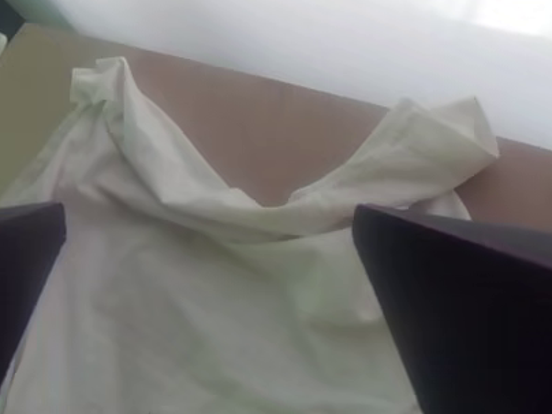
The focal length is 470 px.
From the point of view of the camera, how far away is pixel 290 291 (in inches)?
15.23

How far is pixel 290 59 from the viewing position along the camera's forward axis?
814 millimetres

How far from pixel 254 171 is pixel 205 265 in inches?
3.92

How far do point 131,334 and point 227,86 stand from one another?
0.912 feet

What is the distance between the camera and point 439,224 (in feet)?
0.275

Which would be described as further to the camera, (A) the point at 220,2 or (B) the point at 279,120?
(A) the point at 220,2

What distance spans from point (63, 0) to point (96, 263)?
99.2cm

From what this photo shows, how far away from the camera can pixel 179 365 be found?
0.393m

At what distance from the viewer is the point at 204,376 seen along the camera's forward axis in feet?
1.255

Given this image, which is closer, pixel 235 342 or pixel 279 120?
pixel 235 342

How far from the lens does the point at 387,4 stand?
1.842 feet

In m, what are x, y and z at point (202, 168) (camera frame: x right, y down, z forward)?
(-0.073, -0.038, 0.468)

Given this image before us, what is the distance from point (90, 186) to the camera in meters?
0.513

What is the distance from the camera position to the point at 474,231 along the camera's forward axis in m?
0.077

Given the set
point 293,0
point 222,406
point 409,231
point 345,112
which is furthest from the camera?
point 293,0

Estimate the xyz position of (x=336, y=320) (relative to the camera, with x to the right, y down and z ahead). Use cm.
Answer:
(4.9, 9.1, 36.4)

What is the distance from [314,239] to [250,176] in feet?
0.306
